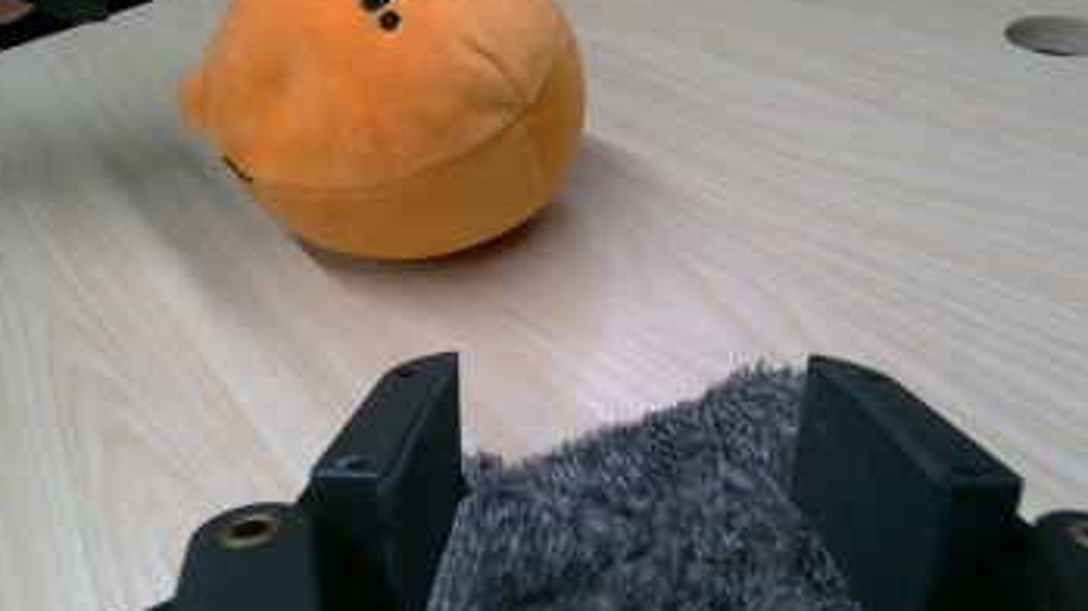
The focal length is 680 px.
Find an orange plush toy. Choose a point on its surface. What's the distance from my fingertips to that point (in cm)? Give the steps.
Where the fingertips would meet: at (616, 404), depth: about 11.2 cm
Orange plush toy: at (381, 91), depth: about 20.1 cm
Ahead = object depth - fingertip depth = 20.1 - 11.2 = 8.9 cm
Right of the fingertips: about -6.3 cm
Down from the fingertips: about -8.7 cm
Distance = sqrt(ahead^2 + right^2 + down^2) = sqrt(8.9^2 + (-6.3)^2 + (-8.7)^2) = 13.9 cm
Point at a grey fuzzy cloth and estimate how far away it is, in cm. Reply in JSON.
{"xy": [640, 603], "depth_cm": 12.3}
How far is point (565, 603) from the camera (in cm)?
14.3
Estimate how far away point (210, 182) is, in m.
0.329
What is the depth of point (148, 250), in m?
0.294
